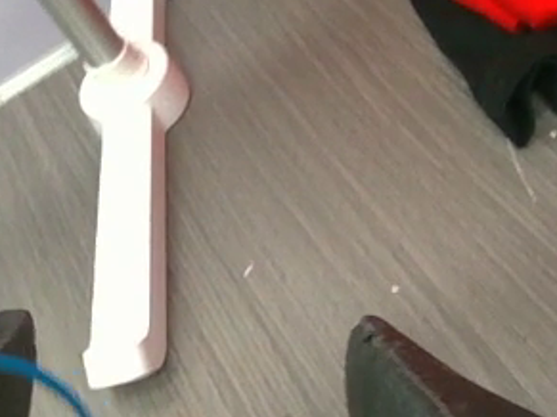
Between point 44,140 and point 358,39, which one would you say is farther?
point 44,140

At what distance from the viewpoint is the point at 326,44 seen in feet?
1.52

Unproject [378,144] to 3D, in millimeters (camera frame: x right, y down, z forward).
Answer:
(47, -31, 409)

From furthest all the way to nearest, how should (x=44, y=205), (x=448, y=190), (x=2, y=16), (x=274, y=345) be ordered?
(x=2, y=16)
(x=44, y=205)
(x=448, y=190)
(x=274, y=345)

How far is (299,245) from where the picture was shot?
38.7 centimetres

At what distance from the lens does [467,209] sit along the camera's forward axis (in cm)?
37.2

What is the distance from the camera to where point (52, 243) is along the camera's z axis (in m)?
0.43

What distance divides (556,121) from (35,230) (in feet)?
0.88

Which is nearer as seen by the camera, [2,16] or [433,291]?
[433,291]

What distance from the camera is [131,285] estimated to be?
14.74 inches

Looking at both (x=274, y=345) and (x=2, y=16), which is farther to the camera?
(x=2, y=16)

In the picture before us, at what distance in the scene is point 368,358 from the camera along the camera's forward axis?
4.94 inches

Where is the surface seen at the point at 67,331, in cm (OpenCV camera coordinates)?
(-10.3, 6.1, 39.7)

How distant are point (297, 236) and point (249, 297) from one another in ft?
0.12

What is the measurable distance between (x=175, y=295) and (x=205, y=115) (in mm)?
115

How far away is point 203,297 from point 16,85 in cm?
24.8

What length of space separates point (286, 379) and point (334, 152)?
12.2cm

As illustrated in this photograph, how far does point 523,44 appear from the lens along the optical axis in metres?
0.37

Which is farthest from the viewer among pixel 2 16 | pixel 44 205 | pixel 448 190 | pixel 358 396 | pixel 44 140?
pixel 2 16

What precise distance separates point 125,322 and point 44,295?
7.4 centimetres

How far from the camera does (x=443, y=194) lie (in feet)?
1.25

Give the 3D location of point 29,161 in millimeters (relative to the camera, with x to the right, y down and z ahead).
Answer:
(-148, -28, 480)

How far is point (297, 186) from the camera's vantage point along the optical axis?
16.09 inches
